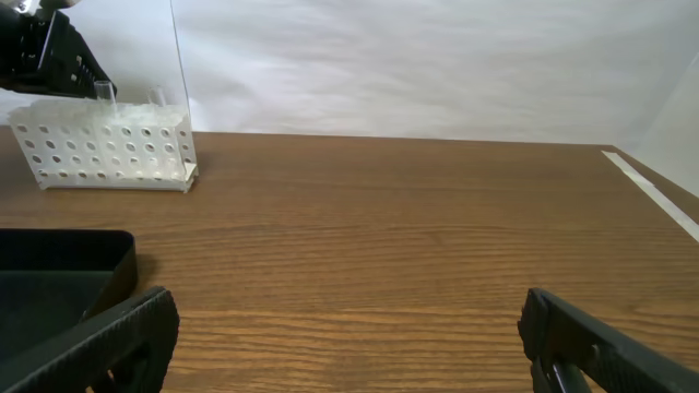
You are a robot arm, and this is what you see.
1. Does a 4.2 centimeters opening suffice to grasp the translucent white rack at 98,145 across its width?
nope
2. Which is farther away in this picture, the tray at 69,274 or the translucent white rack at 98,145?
the translucent white rack
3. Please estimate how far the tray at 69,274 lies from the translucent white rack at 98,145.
0.16 meters
